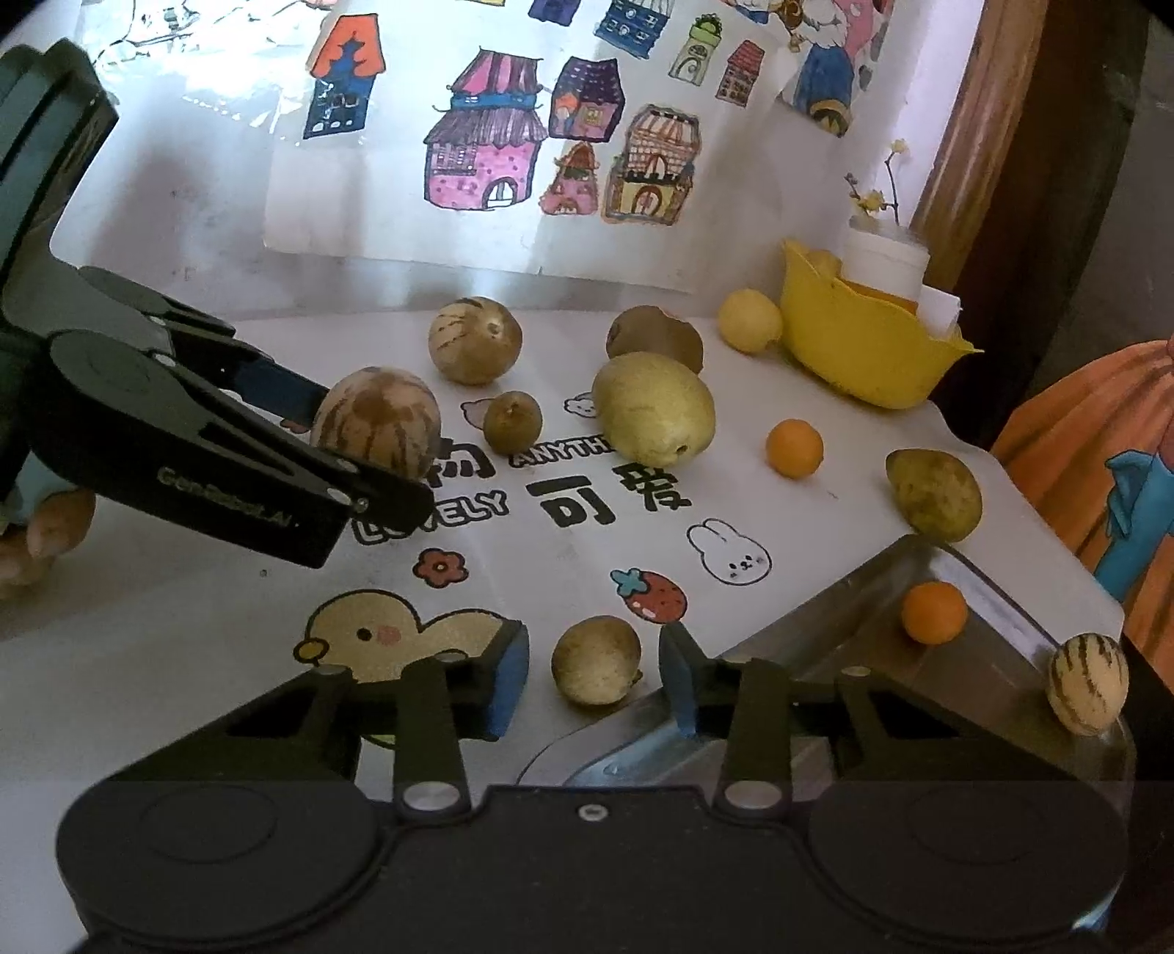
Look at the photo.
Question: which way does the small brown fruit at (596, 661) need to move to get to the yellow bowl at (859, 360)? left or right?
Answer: right

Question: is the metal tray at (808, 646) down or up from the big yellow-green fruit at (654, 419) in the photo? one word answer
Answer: down

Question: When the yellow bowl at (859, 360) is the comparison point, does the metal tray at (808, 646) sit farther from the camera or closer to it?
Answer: closer

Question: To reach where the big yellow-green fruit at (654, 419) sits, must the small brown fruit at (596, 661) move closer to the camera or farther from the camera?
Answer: farther

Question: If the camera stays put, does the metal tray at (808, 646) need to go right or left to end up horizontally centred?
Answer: left

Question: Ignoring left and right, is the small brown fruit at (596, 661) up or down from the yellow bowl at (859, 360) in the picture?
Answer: down

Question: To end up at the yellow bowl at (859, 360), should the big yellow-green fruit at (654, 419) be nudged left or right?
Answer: right

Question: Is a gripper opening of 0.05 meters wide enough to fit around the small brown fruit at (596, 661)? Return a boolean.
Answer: true

